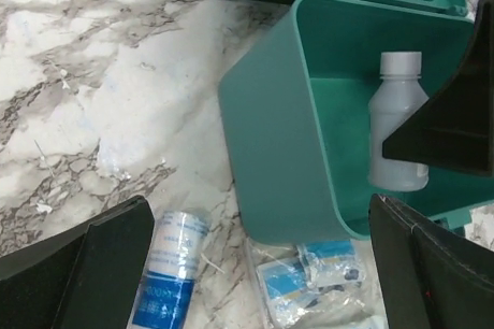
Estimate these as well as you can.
Input: Held up as a printed transparency and seen from its reverse side, which side of the white bottle near [401, 119] would the blue-and-white roll near [169, 280] be on, right or left?
Output: right
Input: Counting everything to the gripper's right as seen by the camera, is the white bottle near [401, 119] one of the things counted?
Output: yes
Input: If the image were wrongly displayed as its mirror image, which way would one look from the kit near [288, 119] to find the blue-and-white roll near [169, 280], right or left?
Output: right
